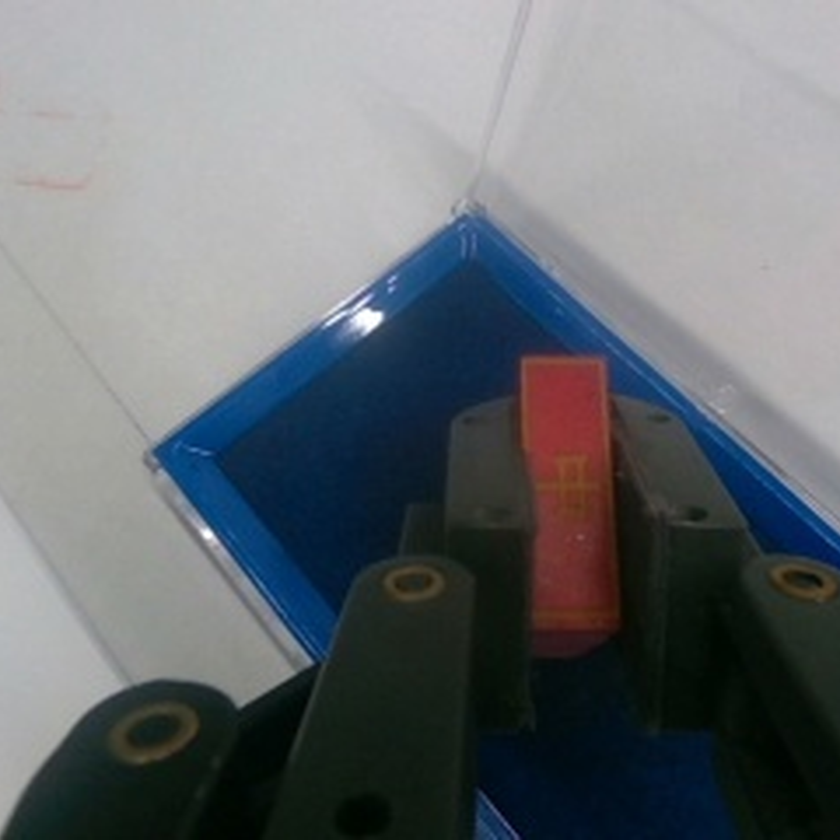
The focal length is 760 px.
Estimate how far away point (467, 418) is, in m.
0.106
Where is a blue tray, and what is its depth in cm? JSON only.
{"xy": [299, 463], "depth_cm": 14.4}
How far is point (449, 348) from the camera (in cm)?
15.2
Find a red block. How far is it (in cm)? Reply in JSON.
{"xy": [561, 379], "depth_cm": 9.8}
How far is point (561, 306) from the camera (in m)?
0.152
